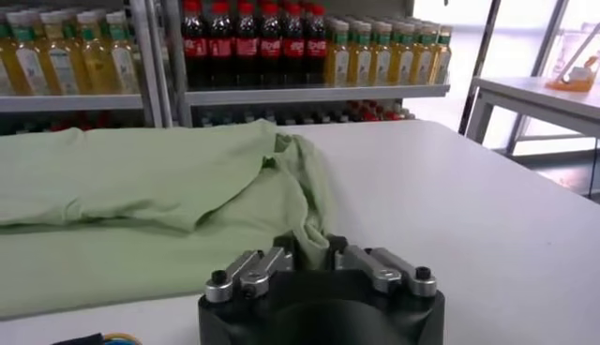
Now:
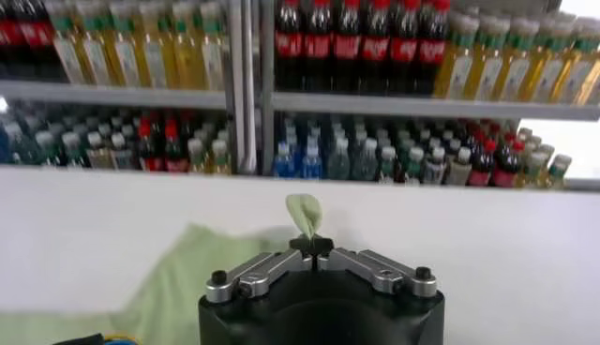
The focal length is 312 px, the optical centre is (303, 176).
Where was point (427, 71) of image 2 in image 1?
[315, 64]
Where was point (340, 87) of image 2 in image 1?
[246, 82]
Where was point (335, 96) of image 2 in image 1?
[242, 90]
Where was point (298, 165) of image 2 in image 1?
hidden
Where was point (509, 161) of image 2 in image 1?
hidden
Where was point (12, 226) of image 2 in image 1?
out of view
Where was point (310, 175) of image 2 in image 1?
hidden
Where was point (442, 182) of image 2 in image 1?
hidden
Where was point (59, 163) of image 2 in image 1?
out of view
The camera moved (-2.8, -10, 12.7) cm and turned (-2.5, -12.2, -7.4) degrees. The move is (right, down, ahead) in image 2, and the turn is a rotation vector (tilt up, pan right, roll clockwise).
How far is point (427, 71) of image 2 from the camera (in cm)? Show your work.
In image 1: (315, 64)
Lens distortion: small
Corrected for the turn = (315, 64) rotated by (2.5, 12.2, 7.4) degrees = (400, 51)
Disparity in x = 400 - 427 = -27 px
Pixels from centre = 400 - 303 = 97 px
Depth = (focal length * move right - pixels from centre * move ahead) / disparity = (312 * (-2.8) - 97 * 12.7) / (-27) = (-873.6 - 1231.9) / (-27) = -2105.5 / (-27) = 78.0 cm
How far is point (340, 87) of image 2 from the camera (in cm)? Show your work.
In image 1: (246, 82)
Lens distortion: small
Corrected for the turn = (246, 82) rotated by (2.5, 12.2, 7.4) degrees = (326, 66)
Disparity in y = 66 - 87 = -21 px
Pixels from centre = 66 - 176 = -110 px
Depth = (focal length * move down - pixels from centre * move ahead) / disparity = (312 * (-10) - (-110) * 12.7) / (-21) = (-3120 - (-1397)) / (-21) = -1723 / (-21) = 82.0 cm
